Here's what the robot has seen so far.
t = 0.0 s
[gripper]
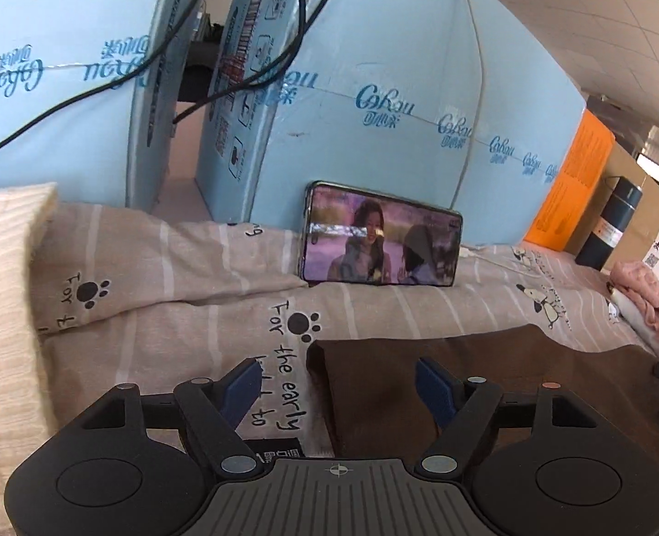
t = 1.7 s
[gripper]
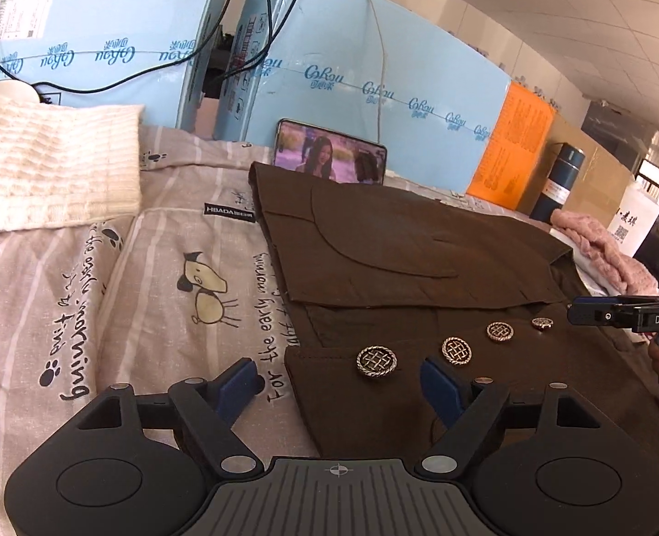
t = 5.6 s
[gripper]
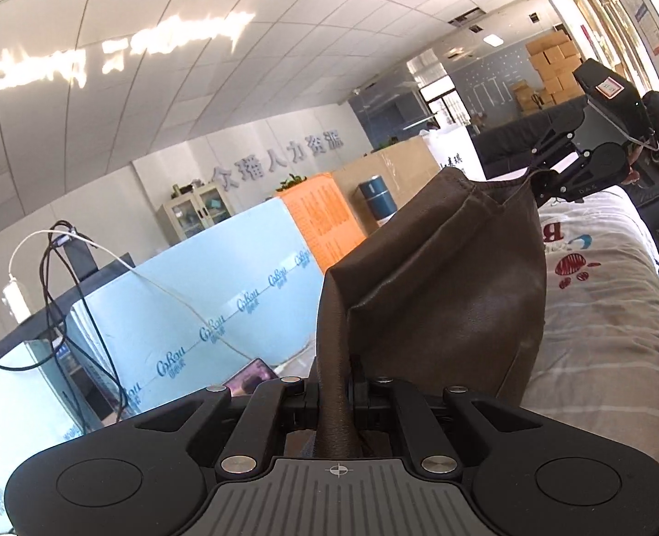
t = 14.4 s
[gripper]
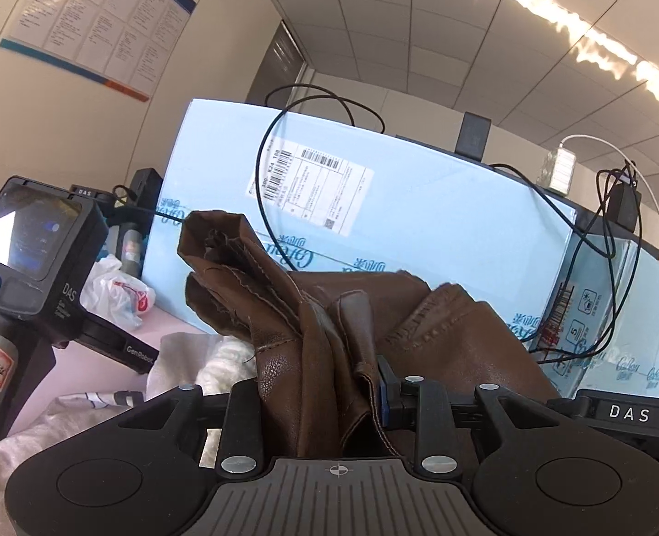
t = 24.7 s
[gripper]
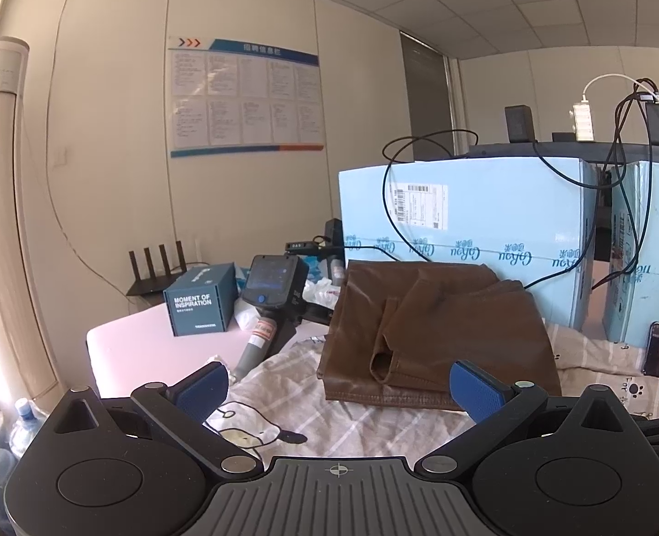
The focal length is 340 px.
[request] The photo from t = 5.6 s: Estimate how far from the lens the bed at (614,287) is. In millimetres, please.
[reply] 277
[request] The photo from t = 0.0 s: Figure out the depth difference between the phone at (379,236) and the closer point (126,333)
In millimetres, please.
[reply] 116
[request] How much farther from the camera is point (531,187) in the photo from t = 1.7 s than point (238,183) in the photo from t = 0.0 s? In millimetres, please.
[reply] 482
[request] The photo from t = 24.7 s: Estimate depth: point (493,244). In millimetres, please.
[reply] 460
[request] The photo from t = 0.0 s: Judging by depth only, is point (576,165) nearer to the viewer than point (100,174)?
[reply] No.
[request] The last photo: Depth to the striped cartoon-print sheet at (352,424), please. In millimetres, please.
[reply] 313
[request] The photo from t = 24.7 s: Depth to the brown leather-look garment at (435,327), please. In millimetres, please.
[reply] 353
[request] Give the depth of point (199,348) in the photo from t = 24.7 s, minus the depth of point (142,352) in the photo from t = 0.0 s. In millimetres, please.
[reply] 403
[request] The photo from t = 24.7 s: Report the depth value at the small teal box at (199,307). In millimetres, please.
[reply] 594
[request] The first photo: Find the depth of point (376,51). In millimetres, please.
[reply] 191
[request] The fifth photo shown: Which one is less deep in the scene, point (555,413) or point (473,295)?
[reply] point (555,413)
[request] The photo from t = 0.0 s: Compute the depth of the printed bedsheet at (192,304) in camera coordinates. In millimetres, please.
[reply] 176
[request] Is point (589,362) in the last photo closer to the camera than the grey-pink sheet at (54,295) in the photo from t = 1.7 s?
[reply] No.
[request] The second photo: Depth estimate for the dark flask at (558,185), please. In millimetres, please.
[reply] 644
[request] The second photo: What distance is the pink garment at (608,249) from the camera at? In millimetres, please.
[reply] 459
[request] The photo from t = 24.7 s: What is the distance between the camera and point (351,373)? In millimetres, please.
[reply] 332
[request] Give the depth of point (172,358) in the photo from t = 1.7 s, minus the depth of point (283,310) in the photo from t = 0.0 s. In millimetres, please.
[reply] -54
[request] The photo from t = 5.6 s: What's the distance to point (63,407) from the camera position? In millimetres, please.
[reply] 295
